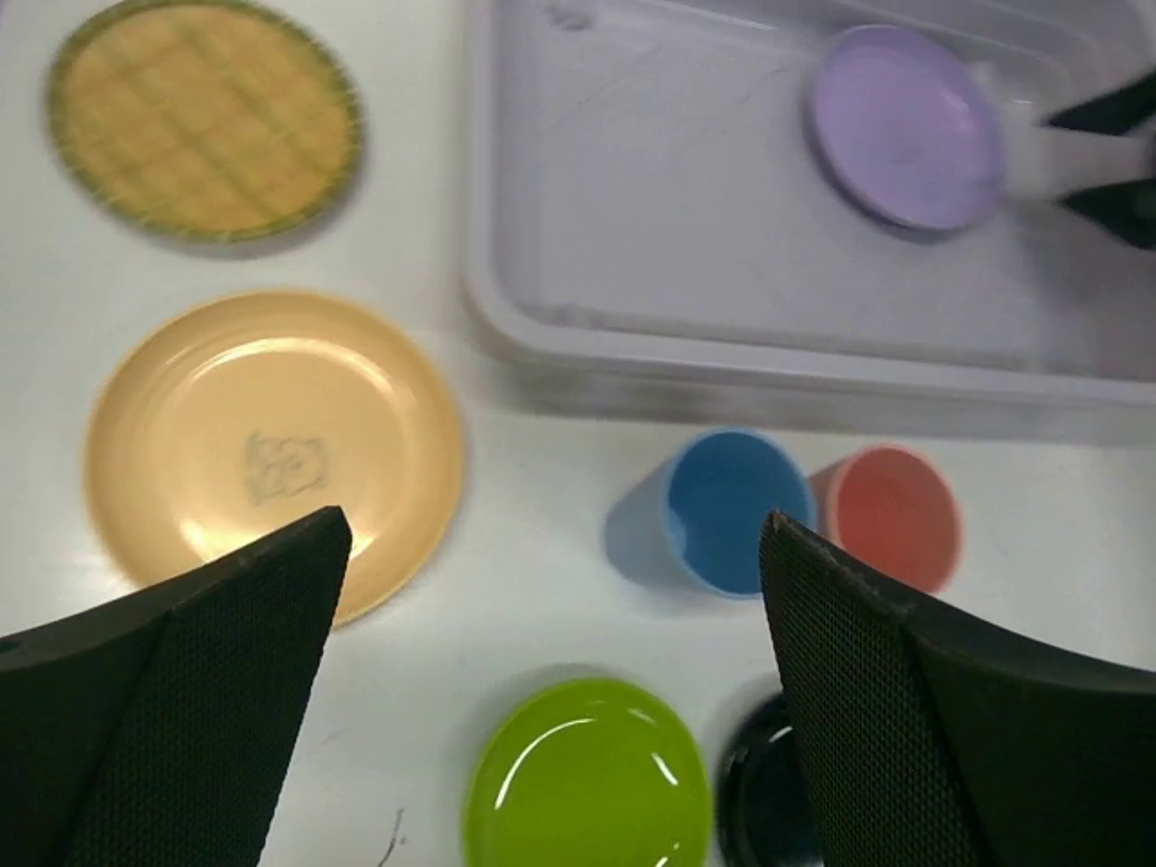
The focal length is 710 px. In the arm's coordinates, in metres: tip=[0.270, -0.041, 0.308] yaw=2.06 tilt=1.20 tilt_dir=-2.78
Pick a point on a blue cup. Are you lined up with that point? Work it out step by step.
Blue cup: at (692, 519)
Spot straight below the gripper: (416, 609)
Error right in the picture ≈ 0.171 m
Error up in the picture ≈ 0.059 m
Picture right, in the arm's axes = (cos(yaw), sin(yaw)) = (cos(2.06), sin(2.06)) = (-0.470, 0.883)
Picture up, in the arm's axes = (-sin(yaw), cos(yaw)) = (-0.883, -0.470)
Move = error right × picture right + error up × picture up = 0.171 × (-0.470, 0.883) + 0.059 × (-0.883, -0.470) = (-0.132, 0.123) m
New position = tip + move = (0.270, -0.041) + (-0.132, 0.123) = (0.138, 0.082) m
Length of the move = √((-0.132)² + 0.123²) = 0.180 m
Lined up (within 0.02 m)? 0.180 ≥ 0.02, so no
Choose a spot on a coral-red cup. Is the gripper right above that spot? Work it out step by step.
Coral-red cup: at (889, 510)
Spot straight below the gripper: (416, 609)
Error right in the picture ≈ 0.268 m
Error up in the picture ≈ 0.058 m
Picture right, in the arm's axes = (cos(yaw), sin(yaw)) = (cos(2.06), sin(2.06)) = (-0.470, 0.883)
Picture up, in the arm's axes = (-sin(yaw), cos(yaw)) = (-0.883, -0.470)
Move = error right × picture right + error up × picture up = 0.268 × (-0.470, 0.883) + 0.058 × (-0.883, -0.470) = (-0.177, 0.209) m
New position = tip + move = (0.270, -0.041) + (-0.177, 0.209) = (0.093, 0.168) m
Length of the move = √((-0.177)² + 0.209²) = 0.274 m
Lined up (within 0.02 m)? 0.274 ≥ 0.02, so no
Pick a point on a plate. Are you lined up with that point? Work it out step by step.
Plate: at (271, 407)
Spot straight below the gripper: (416, 609)
Error right in the picture ≈ -0.092 m
Error up in the picture ≈ 0.114 m
Picture right, in the arm's axes = (cos(yaw), sin(yaw)) = (cos(2.06), sin(2.06)) = (-0.470, 0.883)
Picture up, in the arm's axes = (-sin(yaw), cos(yaw)) = (-0.883, -0.470)
Move = error right × picture right + error up × picture up = -0.092 × (-0.470, 0.883) + 0.114 × (-0.883, -0.470) = (-0.057, -0.135) m
New position = tip + move = (0.270, -0.041) + (-0.057, -0.135) = (0.213, -0.176) m
Length of the move = √((-0.057)² + (-0.135)²) = 0.147 m
Lined up (within 0.02 m)? 0.147 ≥ 0.02, so no
